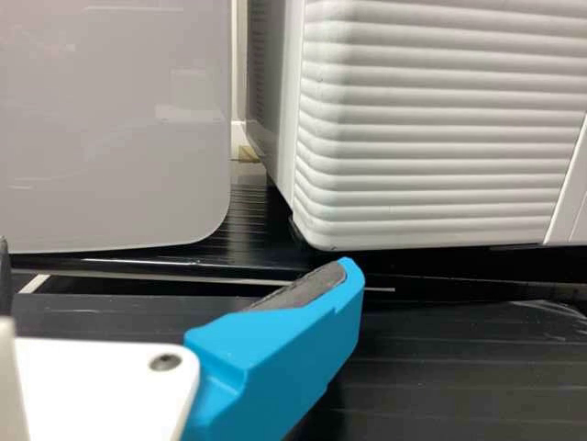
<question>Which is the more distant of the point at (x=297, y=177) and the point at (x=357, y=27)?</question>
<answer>The point at (x=297, y=177).</answer>
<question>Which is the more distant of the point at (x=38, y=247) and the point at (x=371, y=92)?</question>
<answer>The point at (x=38, y=247).</answer>
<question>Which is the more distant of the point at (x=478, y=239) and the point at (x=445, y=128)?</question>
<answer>The point at (x=478, y=239).</answer>
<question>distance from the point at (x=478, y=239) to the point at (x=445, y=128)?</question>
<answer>Roughly 3.1 inches.</answer>
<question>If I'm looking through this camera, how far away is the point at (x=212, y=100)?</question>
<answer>Roughly 9.9 inches.</answer>
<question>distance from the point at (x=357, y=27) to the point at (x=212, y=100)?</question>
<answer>Roughly 3.9 inches.</answer>
